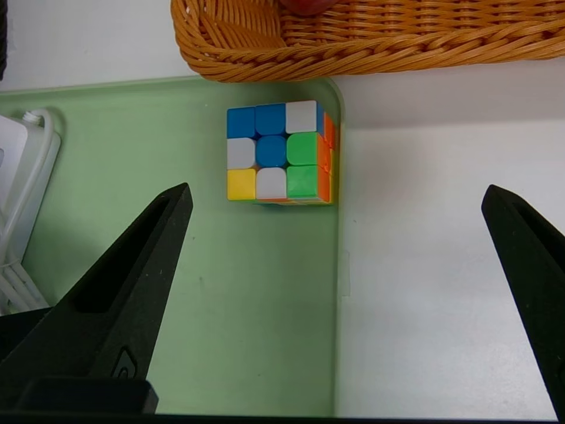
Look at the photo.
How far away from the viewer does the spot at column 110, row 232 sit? 32.1cm.
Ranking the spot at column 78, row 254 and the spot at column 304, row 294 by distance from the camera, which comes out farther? The spot at column 78, row 254.
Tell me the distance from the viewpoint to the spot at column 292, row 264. 27.6cm.
